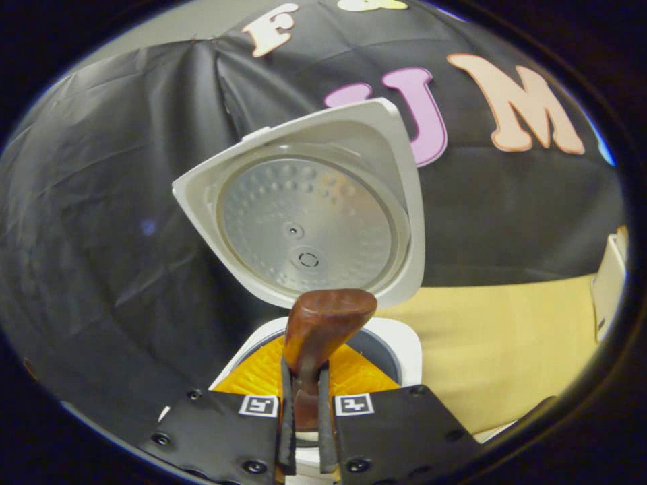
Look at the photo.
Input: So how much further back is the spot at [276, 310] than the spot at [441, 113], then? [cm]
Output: Something like 46.6 cm.
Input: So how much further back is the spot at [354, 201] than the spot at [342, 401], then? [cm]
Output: Something like 11.3 cm.
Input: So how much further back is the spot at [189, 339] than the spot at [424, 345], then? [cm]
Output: Something like 17.9 cm.
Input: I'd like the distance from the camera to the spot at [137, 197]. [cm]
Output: Roughly 45.5 cm from the viewpoint.
